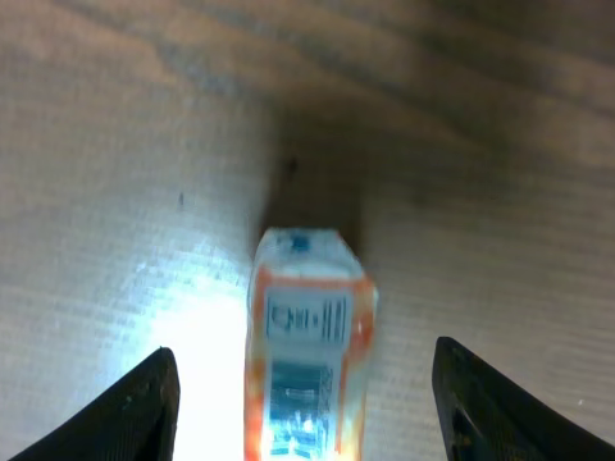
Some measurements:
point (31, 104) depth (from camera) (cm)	12.8
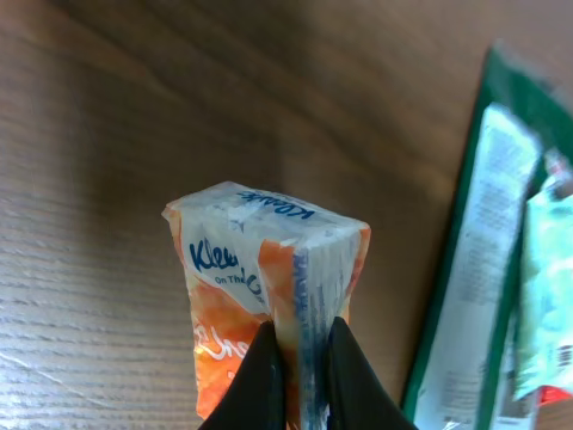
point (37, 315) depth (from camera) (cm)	13.0
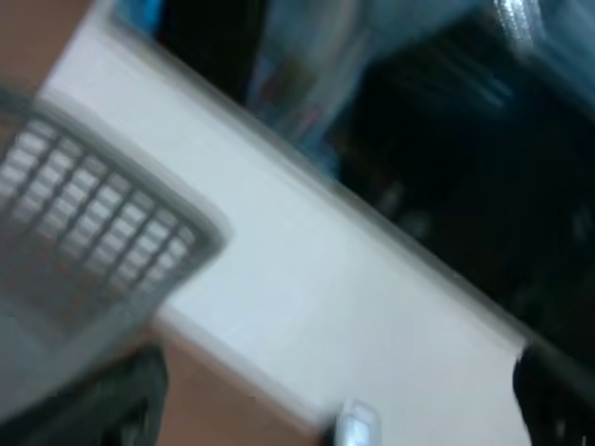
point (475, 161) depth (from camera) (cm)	70.3
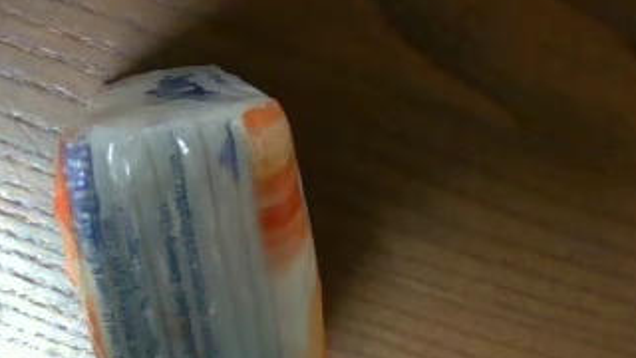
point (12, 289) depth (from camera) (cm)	11.9
